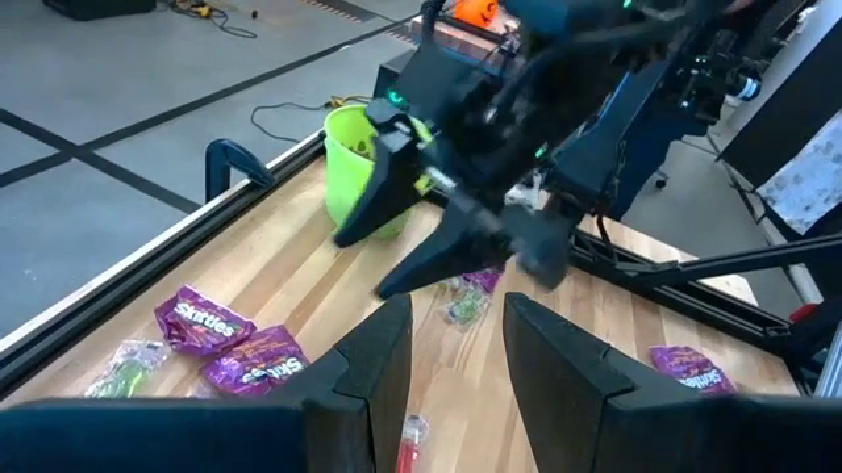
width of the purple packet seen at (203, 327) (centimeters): 7
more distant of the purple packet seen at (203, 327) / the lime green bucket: lime green bucket
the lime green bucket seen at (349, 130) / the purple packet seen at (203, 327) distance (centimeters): 30
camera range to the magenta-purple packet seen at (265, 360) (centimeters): 36
